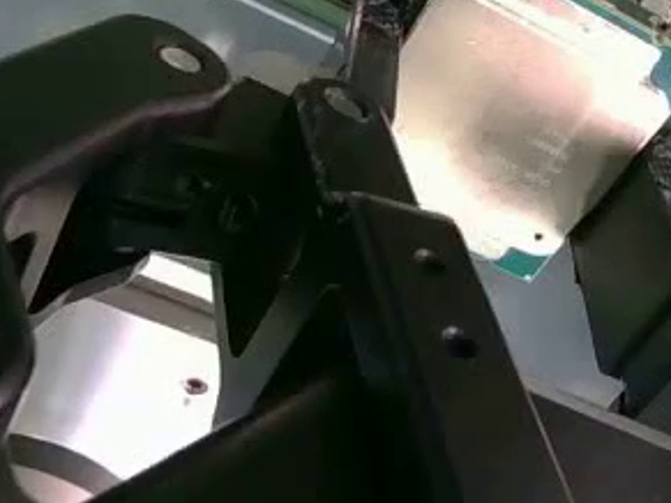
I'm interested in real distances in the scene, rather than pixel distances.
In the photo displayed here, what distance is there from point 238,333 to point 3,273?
4.3 centimetres

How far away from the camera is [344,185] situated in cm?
9.8

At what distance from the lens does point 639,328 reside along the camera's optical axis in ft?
0.424

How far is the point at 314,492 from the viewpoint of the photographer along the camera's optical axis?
73mm

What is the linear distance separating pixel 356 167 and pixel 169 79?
0.074 feet

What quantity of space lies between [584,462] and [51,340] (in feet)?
1.180

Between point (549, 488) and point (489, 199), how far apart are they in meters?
0.087

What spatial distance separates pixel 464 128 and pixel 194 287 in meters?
0.089

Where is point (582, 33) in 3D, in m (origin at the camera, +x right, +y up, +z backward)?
(0.039, 0.035, -0.139)

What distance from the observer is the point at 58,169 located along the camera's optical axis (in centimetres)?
8.6

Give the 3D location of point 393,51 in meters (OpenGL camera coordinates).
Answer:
(0.009, 0.030, -0.133)

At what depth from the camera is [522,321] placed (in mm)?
266

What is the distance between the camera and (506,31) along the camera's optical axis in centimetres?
13.7

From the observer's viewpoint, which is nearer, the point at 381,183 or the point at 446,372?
the point at 446,372

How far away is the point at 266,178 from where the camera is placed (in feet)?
0.357

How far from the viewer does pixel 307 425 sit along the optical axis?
0.078 meters

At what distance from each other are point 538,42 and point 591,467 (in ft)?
0.246

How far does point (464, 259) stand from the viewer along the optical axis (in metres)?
0.091

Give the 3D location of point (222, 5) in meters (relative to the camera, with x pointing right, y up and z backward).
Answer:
(-0.038, 0.084, -0.310)
